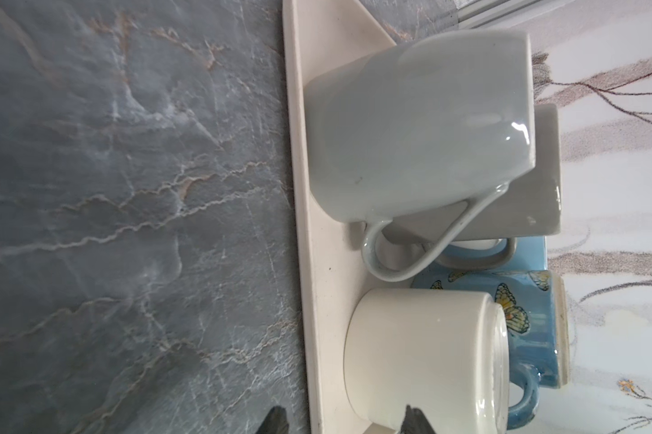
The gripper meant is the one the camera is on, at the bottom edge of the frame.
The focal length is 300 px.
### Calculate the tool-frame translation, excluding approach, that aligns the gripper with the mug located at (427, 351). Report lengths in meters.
right 0.044 m, down 0.033 m

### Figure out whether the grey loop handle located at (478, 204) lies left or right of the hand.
right

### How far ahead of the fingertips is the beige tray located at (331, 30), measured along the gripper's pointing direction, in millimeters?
159 mm

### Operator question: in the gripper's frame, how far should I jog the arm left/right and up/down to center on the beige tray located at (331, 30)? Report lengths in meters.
left 0.008 m, up 0.117 m

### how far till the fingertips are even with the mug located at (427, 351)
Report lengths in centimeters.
6.1 cm

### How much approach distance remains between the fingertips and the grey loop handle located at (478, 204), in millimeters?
73 mm

